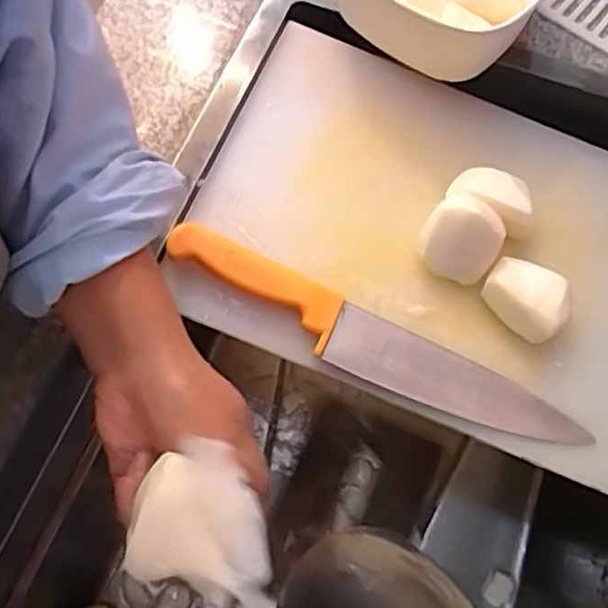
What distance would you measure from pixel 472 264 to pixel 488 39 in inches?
6.03

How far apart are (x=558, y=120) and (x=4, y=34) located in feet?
1.36

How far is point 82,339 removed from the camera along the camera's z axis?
0.32 meters

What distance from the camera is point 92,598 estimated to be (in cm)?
55.6

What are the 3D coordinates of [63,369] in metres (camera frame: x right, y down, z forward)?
(-0.148, 0.038, 0.408)

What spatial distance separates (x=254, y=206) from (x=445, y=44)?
178mm

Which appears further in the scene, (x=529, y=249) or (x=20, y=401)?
(x=529, y=249)

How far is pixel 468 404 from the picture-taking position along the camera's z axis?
0.44 metres

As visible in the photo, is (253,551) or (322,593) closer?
(322,593)

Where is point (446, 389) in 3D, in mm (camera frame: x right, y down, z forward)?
(95, 55, 438)

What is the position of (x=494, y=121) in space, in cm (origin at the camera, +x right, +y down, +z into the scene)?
(15.5, -14.8, 50.4)

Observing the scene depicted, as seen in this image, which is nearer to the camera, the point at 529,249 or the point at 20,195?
the point at 20,195

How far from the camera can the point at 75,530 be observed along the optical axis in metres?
0.57

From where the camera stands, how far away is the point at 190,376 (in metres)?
0.31

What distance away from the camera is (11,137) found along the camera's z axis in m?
0.28

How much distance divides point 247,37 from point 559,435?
37.1cm

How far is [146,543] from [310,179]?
0.29 meters

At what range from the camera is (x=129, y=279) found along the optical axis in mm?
316

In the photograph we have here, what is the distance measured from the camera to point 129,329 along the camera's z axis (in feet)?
1.03

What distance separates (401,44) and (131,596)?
49.8 centimetres

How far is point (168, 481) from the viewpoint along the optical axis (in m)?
0.28

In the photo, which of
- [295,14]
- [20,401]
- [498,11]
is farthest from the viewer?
[295,14]

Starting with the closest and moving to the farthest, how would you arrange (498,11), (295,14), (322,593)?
(322,593)
(498,11)
(295,14)
